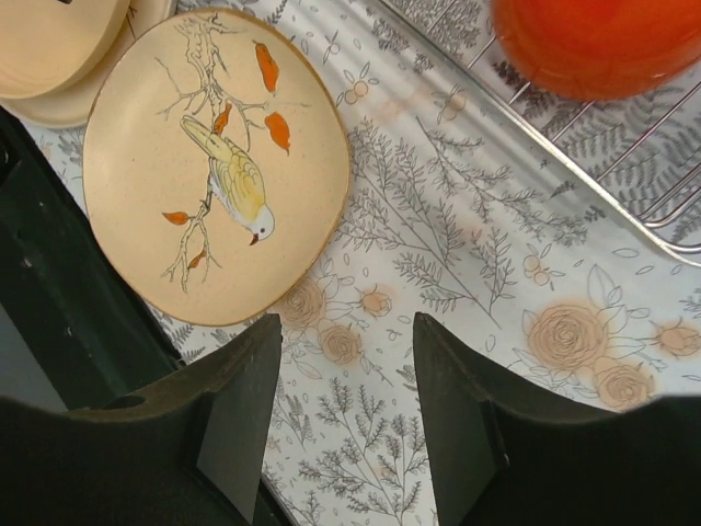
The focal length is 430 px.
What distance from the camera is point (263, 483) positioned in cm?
32.5

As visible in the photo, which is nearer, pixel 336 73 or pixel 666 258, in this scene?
pixel 666 258

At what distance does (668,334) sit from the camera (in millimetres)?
236

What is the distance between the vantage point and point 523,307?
256 millimetres

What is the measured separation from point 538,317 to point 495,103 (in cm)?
12.8

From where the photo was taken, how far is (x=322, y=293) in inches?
11.56

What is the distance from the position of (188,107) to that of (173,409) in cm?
27.8

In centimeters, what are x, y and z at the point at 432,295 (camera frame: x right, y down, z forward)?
(5.1, 1.7, 27.1)

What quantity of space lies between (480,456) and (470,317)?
7.89 inches

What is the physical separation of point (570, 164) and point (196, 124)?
241 mm

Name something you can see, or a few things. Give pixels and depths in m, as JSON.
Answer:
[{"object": "bird plate", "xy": [214, 164], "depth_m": 0.298}, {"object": "red bowl", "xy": [597, 44], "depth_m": 0.180}]

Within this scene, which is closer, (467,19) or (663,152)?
(663,152)

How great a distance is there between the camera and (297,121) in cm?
27.2

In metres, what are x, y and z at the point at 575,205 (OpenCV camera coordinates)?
(0.128, -0.035, 0.243)

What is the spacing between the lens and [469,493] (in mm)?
78

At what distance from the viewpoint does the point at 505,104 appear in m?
0.25

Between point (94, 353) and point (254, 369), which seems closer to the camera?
point (254, 369)

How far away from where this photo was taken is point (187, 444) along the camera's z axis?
0.06 meters
